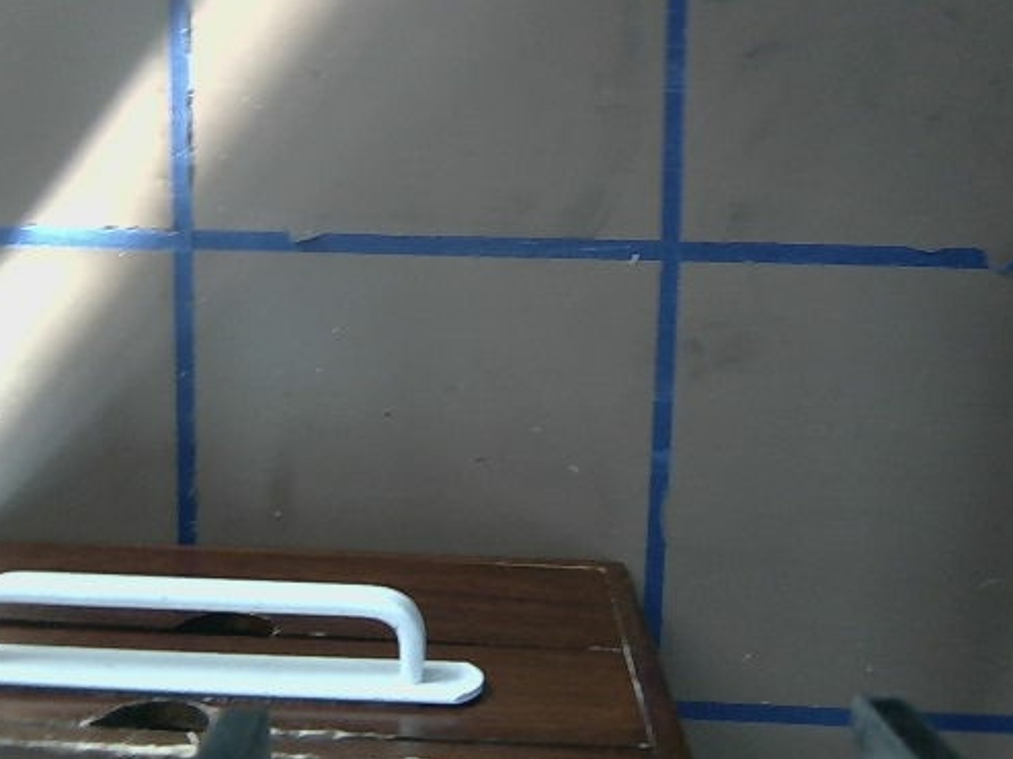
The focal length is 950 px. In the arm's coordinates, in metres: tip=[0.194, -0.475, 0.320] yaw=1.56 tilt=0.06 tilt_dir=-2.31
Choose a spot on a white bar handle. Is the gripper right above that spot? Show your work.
White bar handle: pixel (382, 604)
Where the gripper would land: (541, 448)
Offset right in the picture ~ -0.057 m
Offset up in the picture ~ -0.030 m
Picture right, in the arm's axes = (cos(yaw), sin(yaw)) = (cos(1.56), sin(1.56)) = (0.011, 1.000)
Picture up, in the arm's axes = (-sin(yaw), cos(yaw)) = (-1.000, 0.011)
Move = offset right * picture right + offset up * picture up = -0.057 * (0.011, 1.000) + (-0.030) * (-1.000, 0.011) = (0.029, -0.057) m
Goal = tip + move = (0.194, -0.475) + (0.029, -0.057) = (0.223, -0.532) m
Distance to move = sqrt(0.029**2 + (-0.057)**2) = 0.064 m
Lined up (within 0.02 m)? 0.064 >= 0.02, so no
